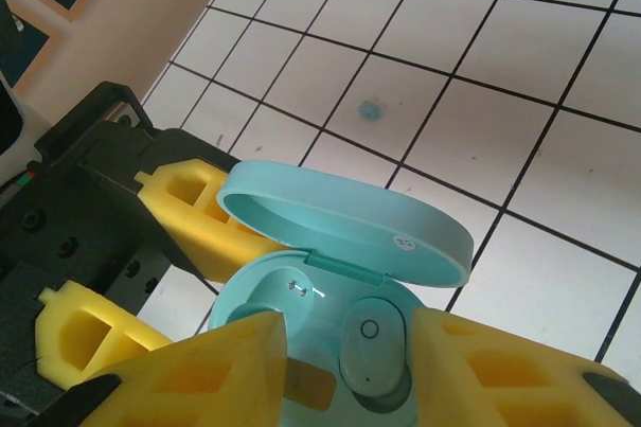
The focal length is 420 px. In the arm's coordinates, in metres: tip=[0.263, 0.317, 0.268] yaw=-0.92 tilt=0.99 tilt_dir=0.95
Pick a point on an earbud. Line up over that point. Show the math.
Earbud: pixel (373, 339)
Going straight down, the gripper lands at: (353, 332)
Gap right in the picture ≈ 0.005 m
Gap up in the picture ≈ -0.002 m
Picture right, in the arm's axes = (cos(yaw), sin(yaw)) = (cos(-0.92), sin(-0.92)) = (0.606, -0.796)
Picture up, in the arm's axes = (-sin(yaw), cos(yaw)) = (0.796, 0.606)
Move = gap right × picture right + gap up × picture up = 0.005 × (0.606, -0.796) + (-0.002) × (0.796, 0.606) = (0.001, -0.005) m
Target = tip + move = (0.263, 0.317) + (0.001, -0.005) = (0.264, 0.312) m
Length of the move = √(0.001² + (-0.005)²) = 0.005 m
Lined up before moving (within 0.02 m)? 0.005 < 0.02, so yes
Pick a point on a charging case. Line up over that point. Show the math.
Charging case: pixel (358, 238)
Going straight down, the gripper lands at: (353, 332)
Gap right in the picture ≈ 0.003 m
Gap up in the picture ≈ 0.020 m
Picture right, in the arm's axes = (cos(yaw), sin(yaw)) = (cos(-0.92), sin(-0.92)) = (0.606, -0.796)
Picture up, in the arm's axes = (-sin(yaw), cos(yaw)) = (0.796, 0.606)
Move = gap right × picture right + gap up × picture up = 0.003 × (0.606, -0.796) + 0.020 × (0.796, 0.606) = (0.018, 0.010) m
Target = tip + move = (0.263, 0.317) + (0.018, 0.010) = (0.281, 0.327) m
Length of the move = √(0.018² + 0.010²) = 0.021 m
Lined up before moving (within 0.02 m)? 0.021 ≥ 0.02, so no
